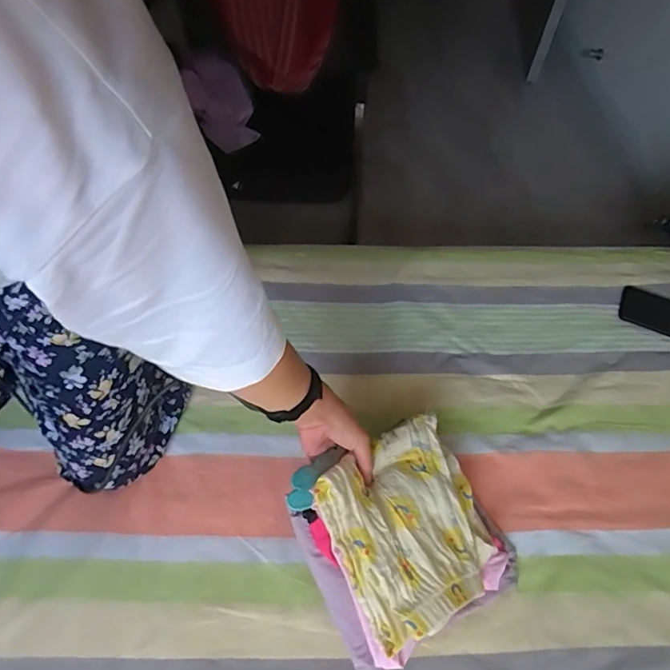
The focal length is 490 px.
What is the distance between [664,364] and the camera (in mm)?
822

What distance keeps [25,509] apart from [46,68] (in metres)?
0.684

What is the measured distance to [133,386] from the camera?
24.28 inches

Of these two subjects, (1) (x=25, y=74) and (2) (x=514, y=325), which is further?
(2) (x=514, y=325)

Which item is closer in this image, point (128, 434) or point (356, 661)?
point (356, 661)

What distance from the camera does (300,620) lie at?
60.8 centimetres

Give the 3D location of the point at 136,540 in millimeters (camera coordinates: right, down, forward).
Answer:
(-263, 274, 659)

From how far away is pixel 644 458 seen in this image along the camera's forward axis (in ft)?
2.390

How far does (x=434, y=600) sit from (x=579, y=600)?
9.02 inches

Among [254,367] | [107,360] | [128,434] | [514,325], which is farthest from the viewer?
[514,325]

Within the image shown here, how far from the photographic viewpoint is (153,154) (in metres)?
0.188

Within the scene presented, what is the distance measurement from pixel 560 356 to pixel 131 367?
669mm

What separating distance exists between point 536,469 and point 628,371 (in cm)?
26.6

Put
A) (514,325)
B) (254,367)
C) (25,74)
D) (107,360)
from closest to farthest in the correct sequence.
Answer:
(25,74), (254,367), (107,360), (514,325)

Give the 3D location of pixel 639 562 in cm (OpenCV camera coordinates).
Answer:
(42.3, 31.6, 65.3)

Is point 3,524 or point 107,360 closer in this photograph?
point 107,360

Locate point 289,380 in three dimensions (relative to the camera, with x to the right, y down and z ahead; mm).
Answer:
(-47, 48, 522)

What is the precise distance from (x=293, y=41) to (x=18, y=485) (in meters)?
1.046

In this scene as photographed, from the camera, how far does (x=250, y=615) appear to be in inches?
24.04

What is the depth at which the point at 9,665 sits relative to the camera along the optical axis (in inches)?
22.77

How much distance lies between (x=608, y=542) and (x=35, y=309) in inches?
30.48

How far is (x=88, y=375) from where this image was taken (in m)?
0.559

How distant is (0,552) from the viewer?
0.637 metres
